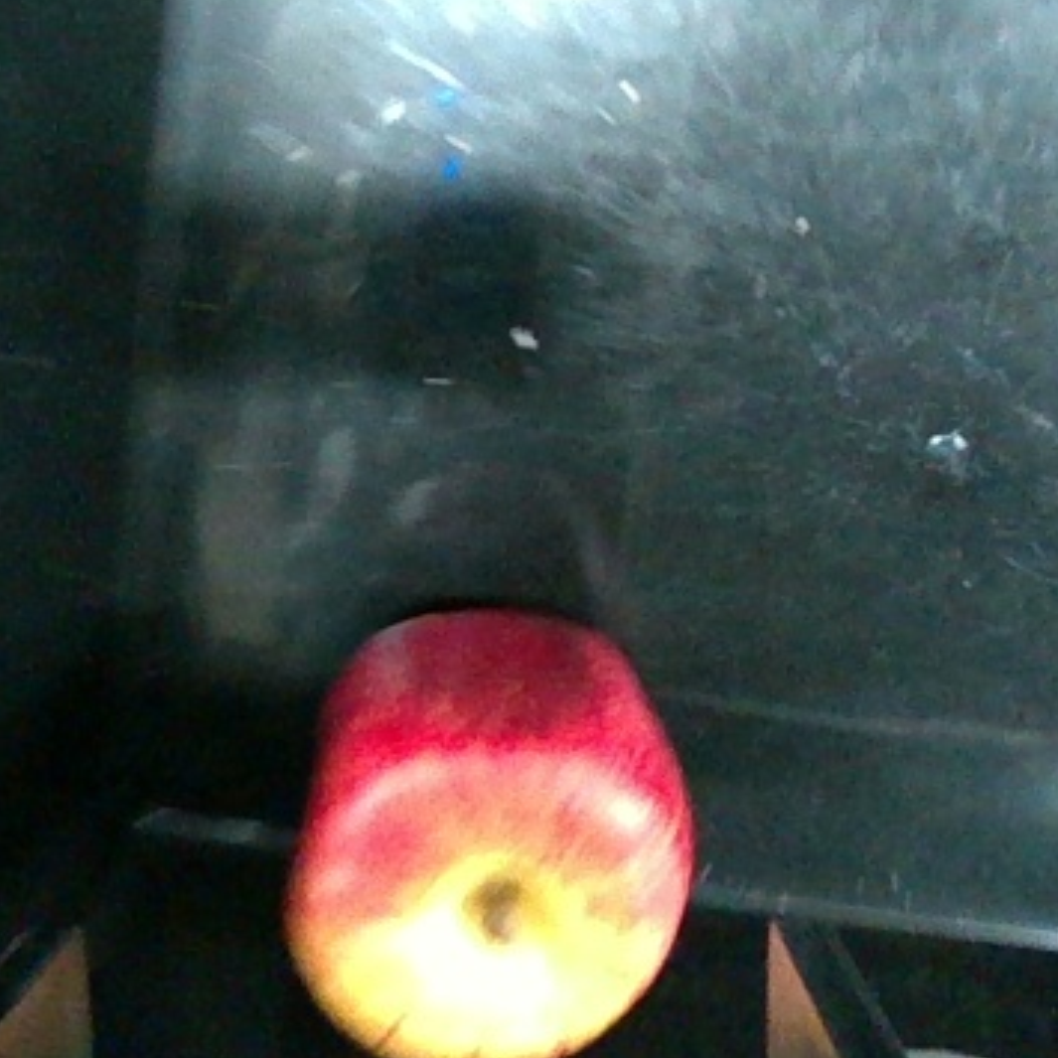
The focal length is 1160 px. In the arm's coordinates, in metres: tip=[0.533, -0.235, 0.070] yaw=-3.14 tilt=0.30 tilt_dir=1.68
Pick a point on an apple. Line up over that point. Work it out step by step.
Apple: pixel (493, 859)
Where the gripper would land: (437, 859)
Error right in the image: about 0.009 m
Error up in the image: about -0.001 m
Image right, in the arm's axes = (cos(yaw), sin(yaw)) = (cos(-3.14), sin(-3.14)) = (-1.000, -0.002)
Image up, in the arm's axes = (-sin(yaw), cos(yaw)) = (0.002, -1.000)
Move = error right * image right + error up * image up = 0.009 * (-1.000, -0.002) + (-0.001) * (0.002, -1.000) = (-0.009, 0.001) m
New position = tip + move = (0.533, -0.235) + (-0.009, 0.001) = (0.524, -0.234) m
Length of the move = sqrt((-0.009)^2 + 0.001^2) = 0.009 m
Lined up before moving (within 0.02 m)? 0.009 < 0.02, so yes
